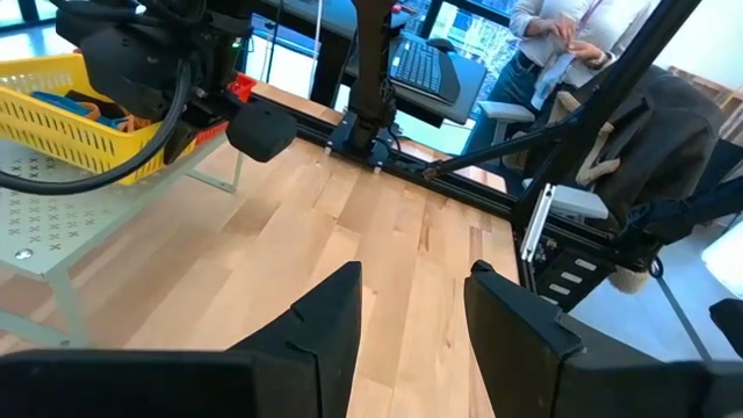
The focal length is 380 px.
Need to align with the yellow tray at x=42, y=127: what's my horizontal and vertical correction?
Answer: You'd go 27.4 centimeters to the left and 1.8 centimeters up.
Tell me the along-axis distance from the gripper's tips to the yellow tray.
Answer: Looks like 20.2 centimeters.
